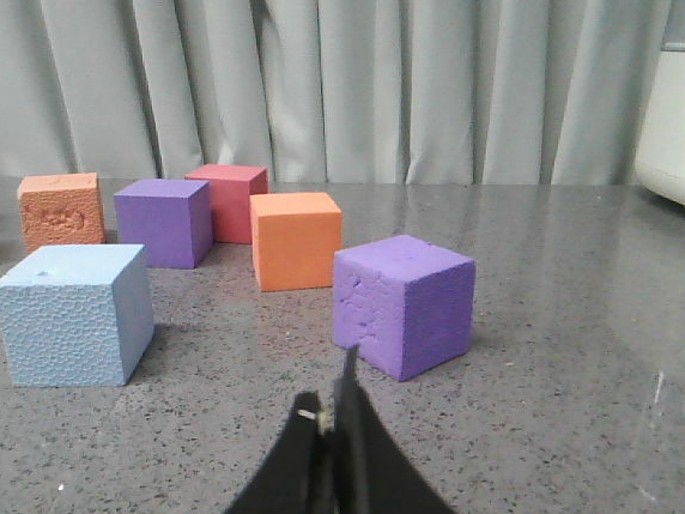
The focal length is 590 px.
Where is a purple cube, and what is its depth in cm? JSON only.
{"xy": [405, 303], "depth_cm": 30.2}
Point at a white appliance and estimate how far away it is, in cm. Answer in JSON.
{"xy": [678, 120], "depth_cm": 59.1}
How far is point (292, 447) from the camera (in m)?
0.090
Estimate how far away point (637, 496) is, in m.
0.241
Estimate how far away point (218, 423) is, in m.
0.286
